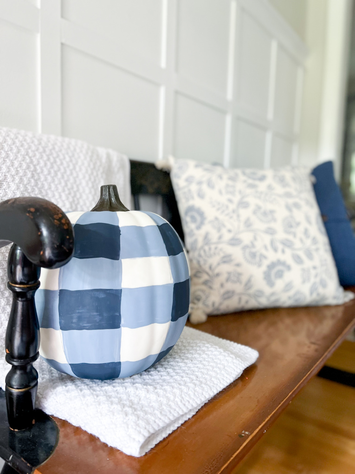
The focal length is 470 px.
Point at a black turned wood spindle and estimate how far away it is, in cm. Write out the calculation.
Pixel: (22, 340)
Opposite edges: (21, 249), (21, 428)
Size in pixels = 428 - 249 = 179 px
Physical size ≈ 21.2 cm
Depth = focal length · physical size / size in pixels = 470 · 21.2 / 179 = 55.7 cm
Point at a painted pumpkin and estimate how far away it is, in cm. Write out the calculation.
Pixel: (113, 293)
Opposite edges: (82, 378), (145, 213)
Size in pixels = √((145 - 82)² + (378 - 213)²) = 177 px
Physical size ≈ 21.7 cm
Depth = focal length · physical size / size in pixels = 470 · 21.7 / 177 = 57.6 cm
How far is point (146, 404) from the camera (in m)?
0.581
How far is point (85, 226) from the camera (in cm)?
58.1
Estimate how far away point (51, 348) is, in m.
0.588
